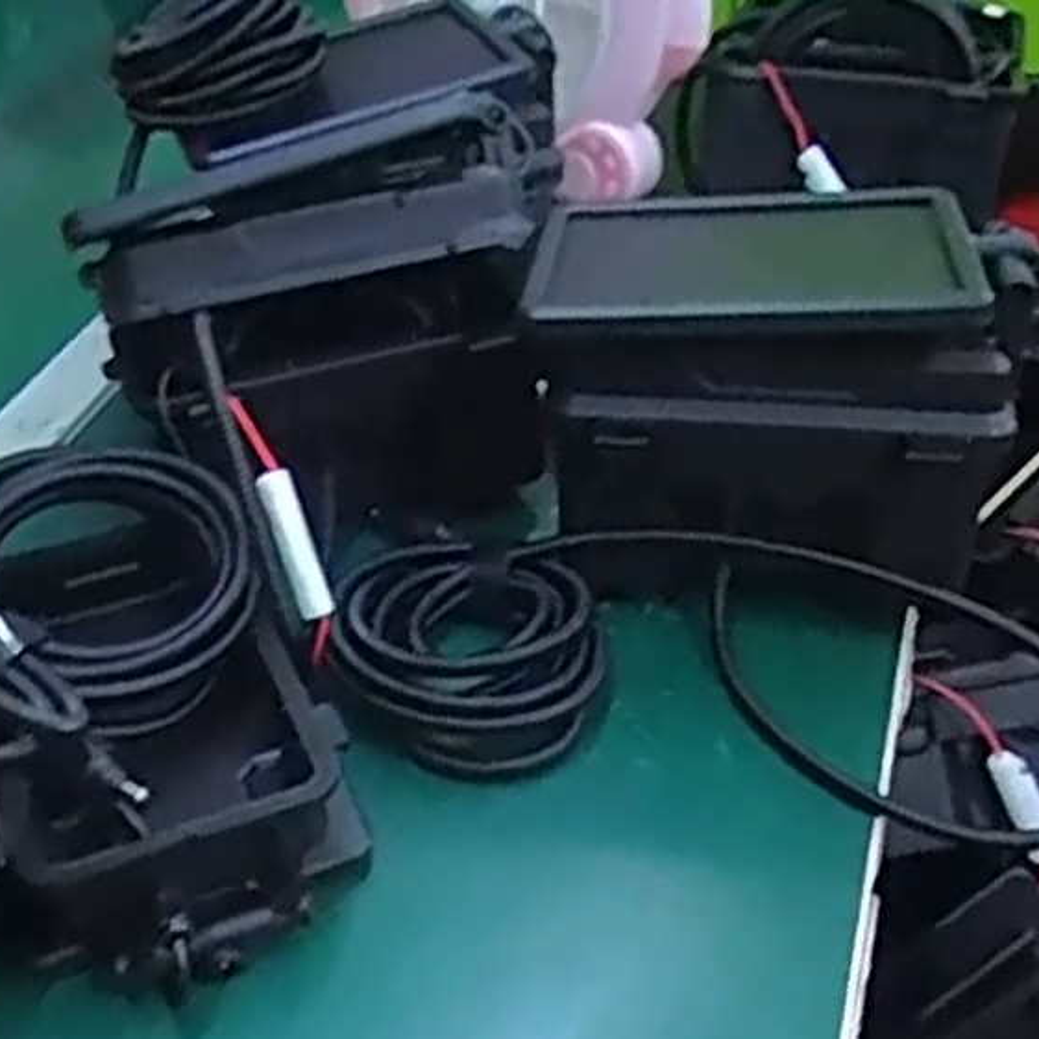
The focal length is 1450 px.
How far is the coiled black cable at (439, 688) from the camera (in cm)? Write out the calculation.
Edges: (330, 660), (609, 660)
Physical size ≈ 10.7 cm
Apparent size = 609 − 330 = 279 px
Depth = focal length × physical size / apparent size = 1450 × 10.7 / 279 = 55.6 cm
